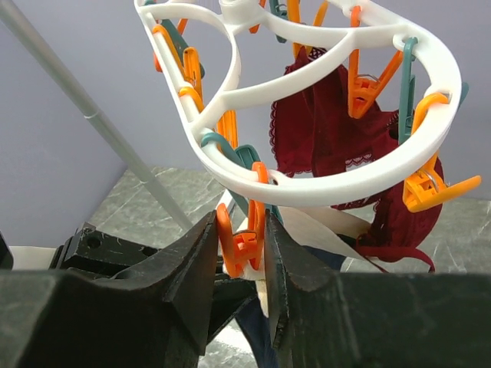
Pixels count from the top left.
How far apart are the jaw tips and the orange clip at 425,192? Answer in centimetres. A rough figure will do.
Answer:
9 centimeters
